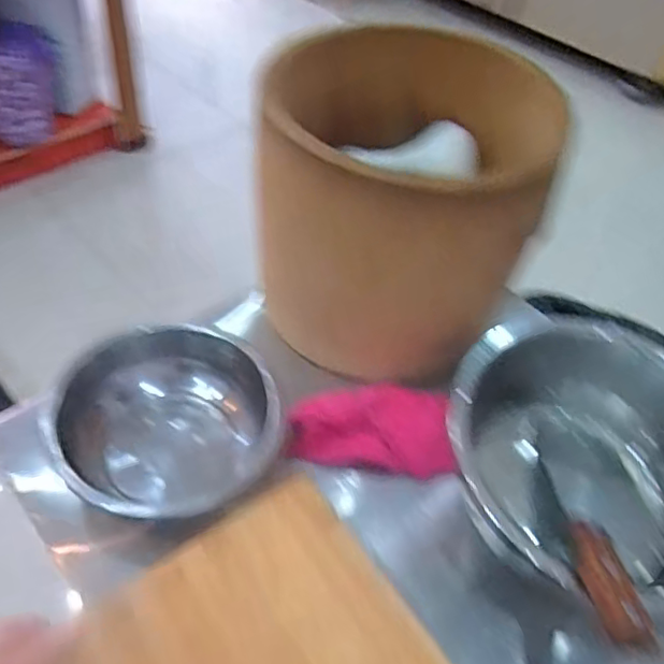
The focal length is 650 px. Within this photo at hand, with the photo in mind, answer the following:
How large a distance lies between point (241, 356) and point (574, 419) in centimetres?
34.7

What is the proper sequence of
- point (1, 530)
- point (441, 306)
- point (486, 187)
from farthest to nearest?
1. point (1, 530)
2. point (441, 306)
3. point (486, 187)

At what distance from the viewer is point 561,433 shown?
657 mm

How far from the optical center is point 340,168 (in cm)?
51.7

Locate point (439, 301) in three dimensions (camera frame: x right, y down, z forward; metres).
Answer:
(0.101, -0.029, 0.604)

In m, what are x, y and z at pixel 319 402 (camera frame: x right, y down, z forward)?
(-0.013, 0.072, 0.659)

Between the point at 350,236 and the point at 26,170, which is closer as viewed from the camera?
the point at 350,236

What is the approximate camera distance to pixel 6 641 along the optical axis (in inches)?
16.16

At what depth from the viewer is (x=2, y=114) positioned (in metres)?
2.056

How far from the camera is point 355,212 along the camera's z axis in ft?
1.752

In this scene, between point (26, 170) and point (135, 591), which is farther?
point (26, 170)

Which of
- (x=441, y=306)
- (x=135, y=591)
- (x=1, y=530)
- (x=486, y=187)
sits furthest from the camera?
(x=1, y=530)

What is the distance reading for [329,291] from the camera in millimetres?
614

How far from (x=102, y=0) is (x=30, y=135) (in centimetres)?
52.7

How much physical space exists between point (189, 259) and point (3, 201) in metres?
0.650

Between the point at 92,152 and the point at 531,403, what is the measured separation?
215.4 centimetres

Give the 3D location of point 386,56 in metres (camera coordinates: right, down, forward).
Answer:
(0.055, -0.280, 0.656)

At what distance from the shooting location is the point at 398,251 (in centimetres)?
55.5

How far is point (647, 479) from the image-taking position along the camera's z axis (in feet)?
1.977

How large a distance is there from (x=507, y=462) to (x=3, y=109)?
2019mm

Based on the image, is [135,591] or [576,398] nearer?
[135,591]

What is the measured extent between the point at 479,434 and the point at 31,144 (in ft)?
6.431

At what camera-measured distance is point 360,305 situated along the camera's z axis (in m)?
0.610
